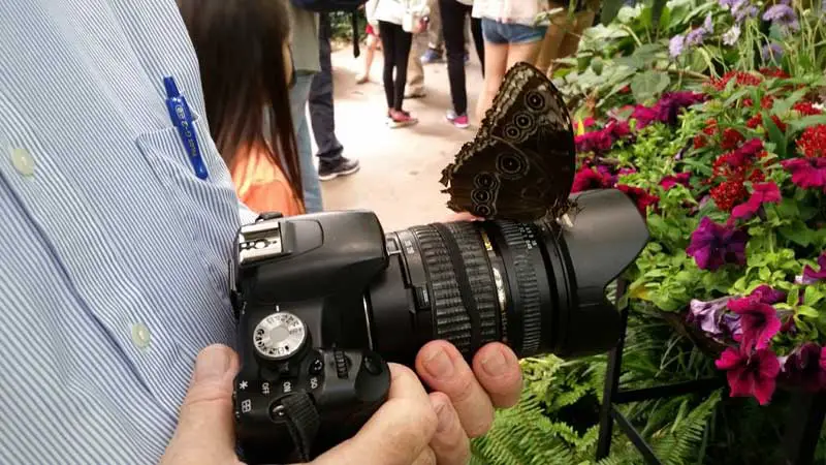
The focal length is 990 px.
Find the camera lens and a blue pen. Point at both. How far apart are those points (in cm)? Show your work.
Camera lens: pixel (506, 282), depth ~ 53.1 cm
Blue pen: pixel (184, 126), depth ~ 51.9 cm
Offset across the image ~ 18.9 cm
Depth offset = 53.1 - 51.9 = 1.2 cm
Total distance = sqrt(offset across the image**2 + depth offset**2) = sqrt(18.9**2 + 1.2**2) = 18.9 cm
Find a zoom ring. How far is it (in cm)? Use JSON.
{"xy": [525, 286], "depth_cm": 53.0}
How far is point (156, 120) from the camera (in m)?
0.508
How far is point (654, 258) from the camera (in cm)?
62.3
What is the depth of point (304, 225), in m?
0.497
